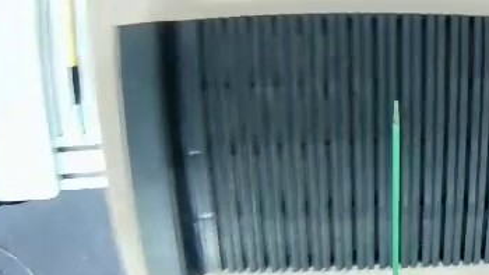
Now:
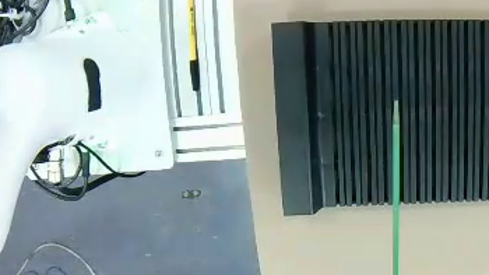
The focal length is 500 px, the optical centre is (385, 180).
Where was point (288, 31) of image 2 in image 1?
[138, 35]
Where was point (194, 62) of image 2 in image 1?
[74, 68]
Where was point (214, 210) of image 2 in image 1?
hidden
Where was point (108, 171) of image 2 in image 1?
out of view
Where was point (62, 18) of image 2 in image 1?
out of view
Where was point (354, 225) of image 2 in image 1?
out of view
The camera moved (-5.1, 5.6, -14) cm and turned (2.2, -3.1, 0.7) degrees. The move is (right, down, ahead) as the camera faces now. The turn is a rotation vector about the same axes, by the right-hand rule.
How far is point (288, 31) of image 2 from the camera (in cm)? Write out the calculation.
Same point in image 1: (138, 35)
Lens distortion: too large to triangulate
Depth by eye ≈ 42.1 cm
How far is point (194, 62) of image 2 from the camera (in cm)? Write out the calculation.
Same point in image 1: (74, 68)
Lens distortion: too large to triangulate
Depth by eye ≈ 59.0 cm
